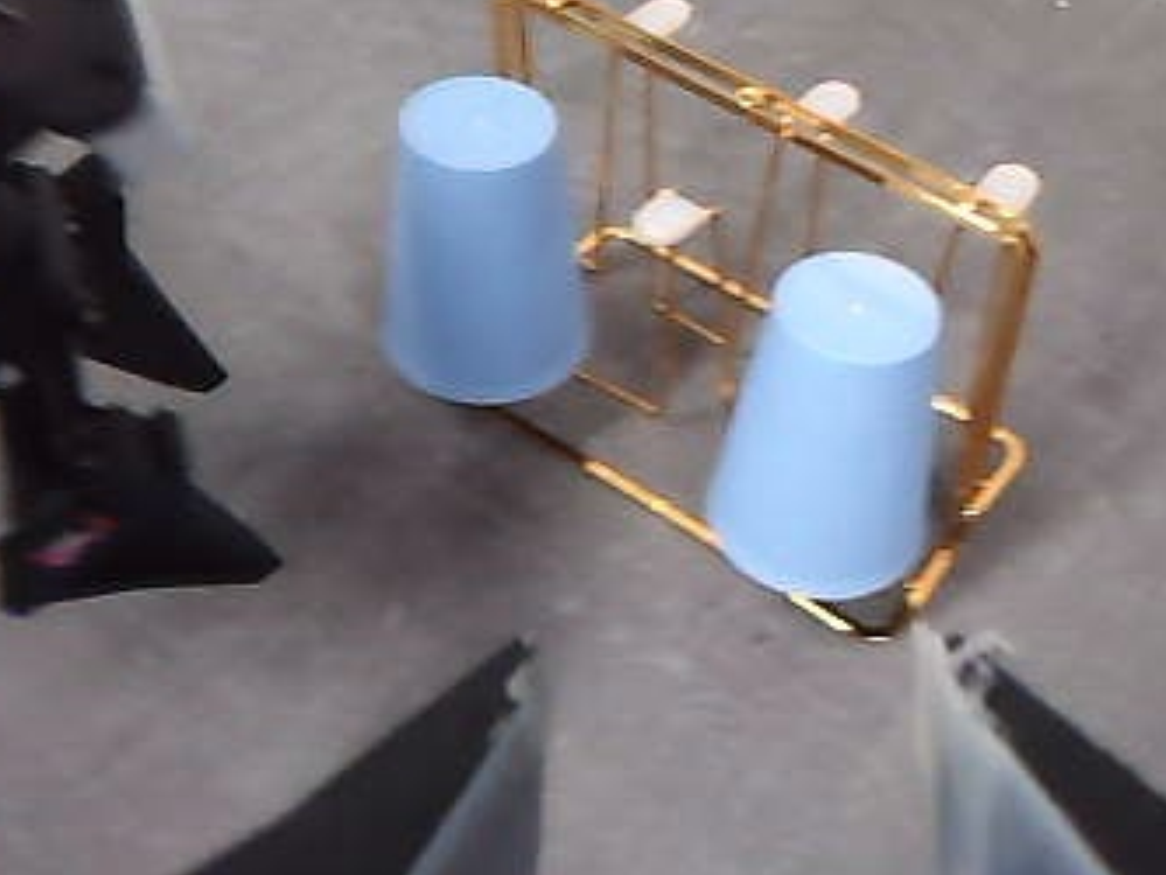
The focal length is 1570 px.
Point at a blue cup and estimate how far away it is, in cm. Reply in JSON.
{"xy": [481, 327], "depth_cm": 56.5}
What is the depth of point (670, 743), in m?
0.568
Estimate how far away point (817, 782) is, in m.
0.563
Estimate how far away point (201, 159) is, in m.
0.751
